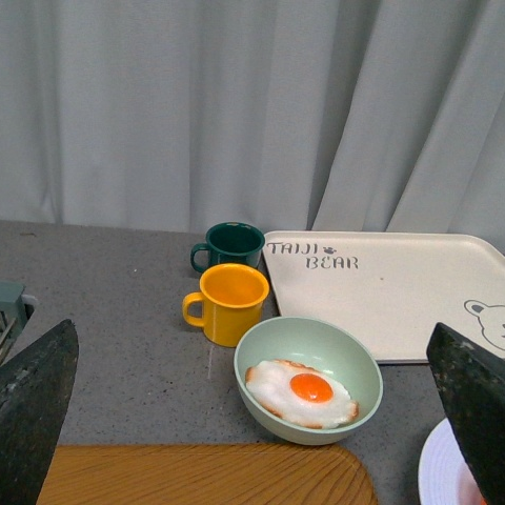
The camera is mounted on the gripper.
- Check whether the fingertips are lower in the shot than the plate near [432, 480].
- No.
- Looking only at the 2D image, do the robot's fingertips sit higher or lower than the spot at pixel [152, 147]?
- In the 2D image, the robot's fingertips appear lower than the spot at pixel [152, 147].
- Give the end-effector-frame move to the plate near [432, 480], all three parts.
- The move is 6.5 inches right, 9.8 inches down and 4.6 inches forward.
